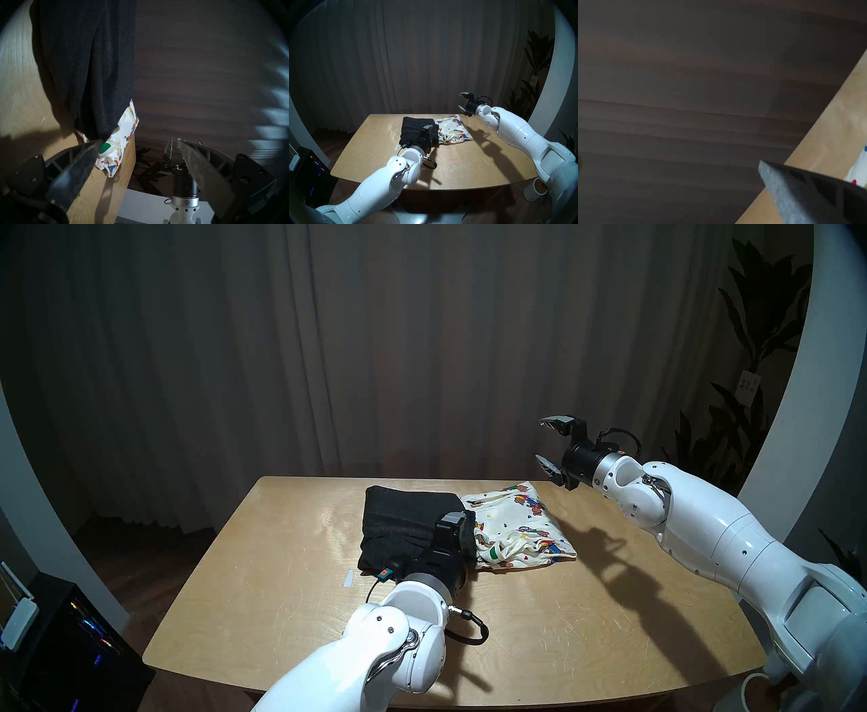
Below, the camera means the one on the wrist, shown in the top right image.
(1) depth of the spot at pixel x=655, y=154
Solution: 1.246 metres.
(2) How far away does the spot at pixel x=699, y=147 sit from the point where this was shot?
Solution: 1.246 metres.
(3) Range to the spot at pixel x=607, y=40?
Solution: 0.800 metres.
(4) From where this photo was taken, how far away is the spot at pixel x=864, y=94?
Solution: 0.315 metres.
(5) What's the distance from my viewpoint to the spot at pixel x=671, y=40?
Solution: 0.840 metres.
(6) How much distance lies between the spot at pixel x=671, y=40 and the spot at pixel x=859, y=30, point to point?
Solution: 0.639 metres.
